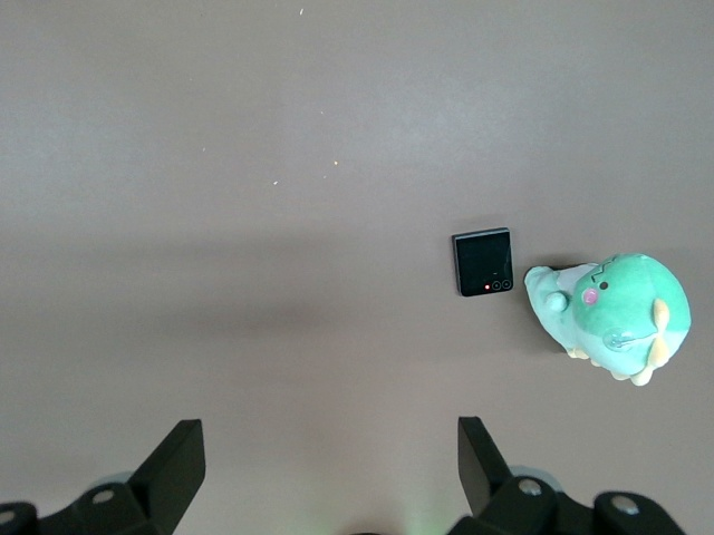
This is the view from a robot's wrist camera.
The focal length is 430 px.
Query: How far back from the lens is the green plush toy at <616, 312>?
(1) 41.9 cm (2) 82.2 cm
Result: (1)
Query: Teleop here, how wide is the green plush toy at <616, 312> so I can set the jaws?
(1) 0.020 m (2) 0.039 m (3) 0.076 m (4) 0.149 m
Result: (4)
